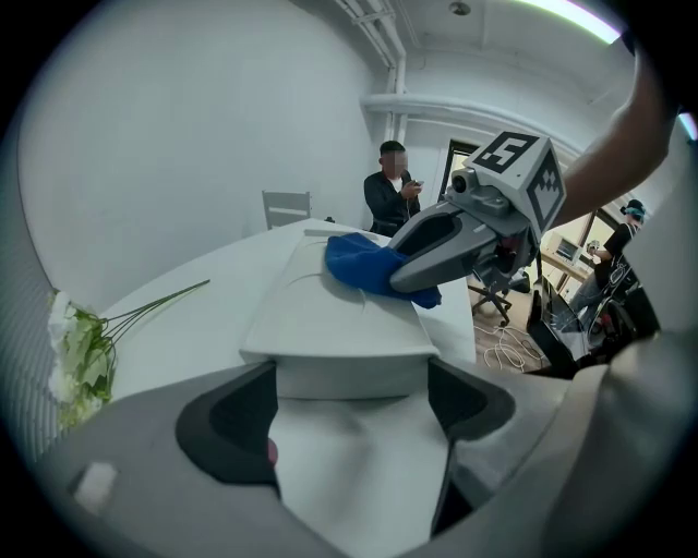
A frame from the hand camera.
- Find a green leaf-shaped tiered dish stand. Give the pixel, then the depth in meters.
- I can't spot any green leaf-shaped tiered dish stand.
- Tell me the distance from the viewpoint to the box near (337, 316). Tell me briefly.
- The distance between the lens and the box near (337, 316) is 0.131 m.
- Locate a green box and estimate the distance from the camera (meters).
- I can't tell, because I don't see any green box.
